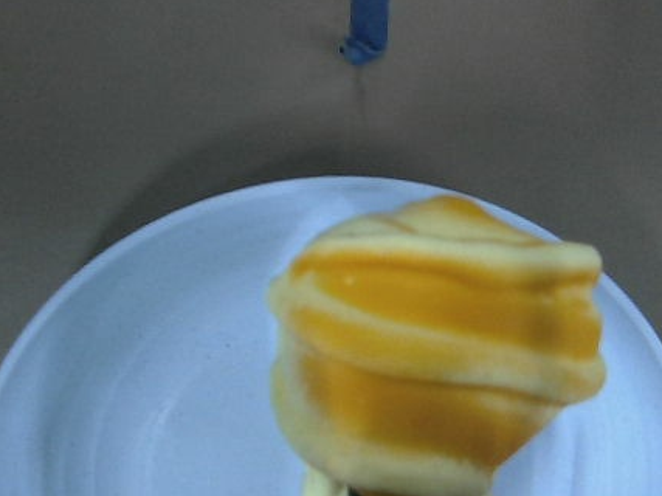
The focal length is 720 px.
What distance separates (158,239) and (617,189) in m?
0.127

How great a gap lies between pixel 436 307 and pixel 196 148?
0.092 metres

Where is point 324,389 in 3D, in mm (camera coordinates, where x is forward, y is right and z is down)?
(137, -1, 27)

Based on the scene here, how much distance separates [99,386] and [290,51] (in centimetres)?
10.8

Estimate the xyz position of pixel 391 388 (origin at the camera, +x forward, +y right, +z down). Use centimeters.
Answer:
(13.4, 1.1, 2.6)

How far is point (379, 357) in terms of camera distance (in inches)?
5.29

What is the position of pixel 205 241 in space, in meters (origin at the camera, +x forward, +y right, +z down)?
(0.188, -0.033, -0.002)

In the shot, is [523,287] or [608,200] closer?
[523,287]

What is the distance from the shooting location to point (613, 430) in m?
0.210

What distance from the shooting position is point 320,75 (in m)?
0.193

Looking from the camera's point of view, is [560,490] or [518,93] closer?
[518,93]

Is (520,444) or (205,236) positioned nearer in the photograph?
(520,444)

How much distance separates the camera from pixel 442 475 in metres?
0.132

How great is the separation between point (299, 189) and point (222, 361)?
61 mm

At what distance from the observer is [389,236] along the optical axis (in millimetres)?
141

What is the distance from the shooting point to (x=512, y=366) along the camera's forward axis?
13.5cm

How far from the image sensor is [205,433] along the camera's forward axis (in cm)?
21.6

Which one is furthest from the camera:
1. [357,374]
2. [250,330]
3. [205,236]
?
[250,330]

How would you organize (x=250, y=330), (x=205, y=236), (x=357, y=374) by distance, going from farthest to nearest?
(x=250, y=330), (x=205, y=236), (x=357, y=374)

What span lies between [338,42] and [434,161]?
0.042 m

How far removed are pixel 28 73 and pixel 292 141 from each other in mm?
71

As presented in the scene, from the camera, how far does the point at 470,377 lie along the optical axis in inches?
5.27

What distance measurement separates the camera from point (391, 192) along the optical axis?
0.589 ft
